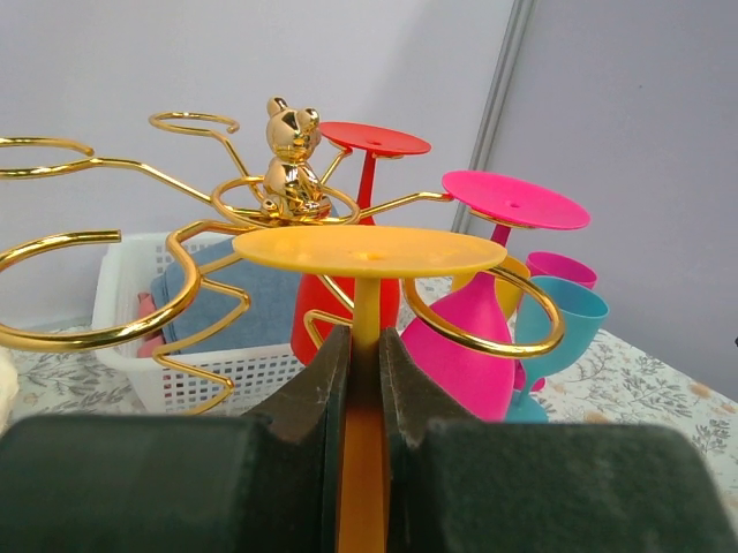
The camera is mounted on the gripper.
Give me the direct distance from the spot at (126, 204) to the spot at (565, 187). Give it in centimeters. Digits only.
72.6
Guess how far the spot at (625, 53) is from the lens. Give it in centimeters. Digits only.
71.7
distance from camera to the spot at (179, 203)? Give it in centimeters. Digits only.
59.2
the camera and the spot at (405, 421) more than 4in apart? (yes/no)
no
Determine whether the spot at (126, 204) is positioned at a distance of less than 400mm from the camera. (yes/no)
no
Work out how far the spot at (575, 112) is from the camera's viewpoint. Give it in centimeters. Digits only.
79.3
